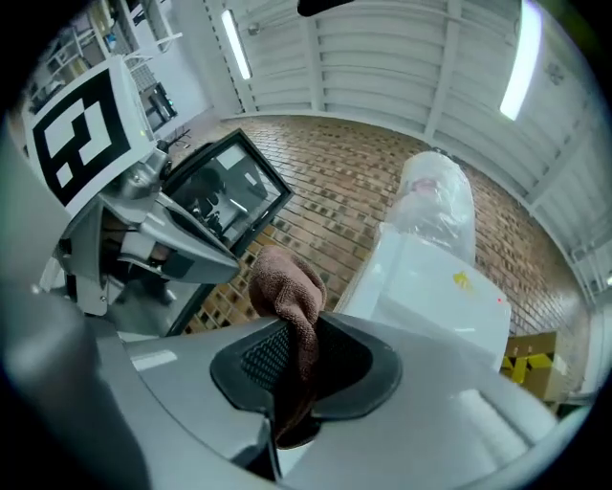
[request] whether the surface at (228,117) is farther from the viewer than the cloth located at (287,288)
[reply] Yes
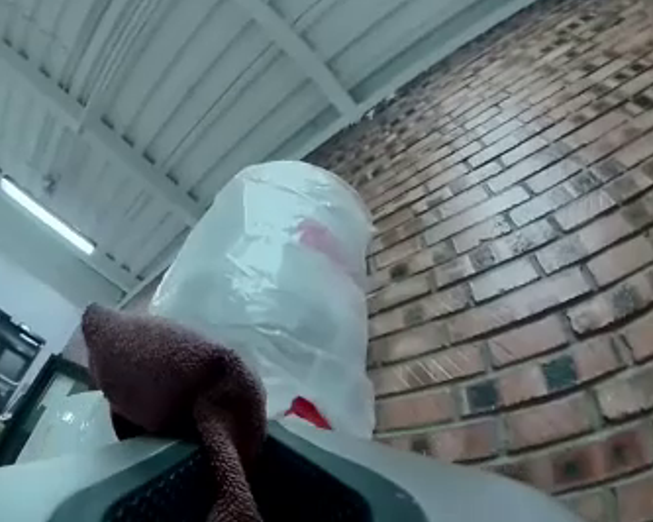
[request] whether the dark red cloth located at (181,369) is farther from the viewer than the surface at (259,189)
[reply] No
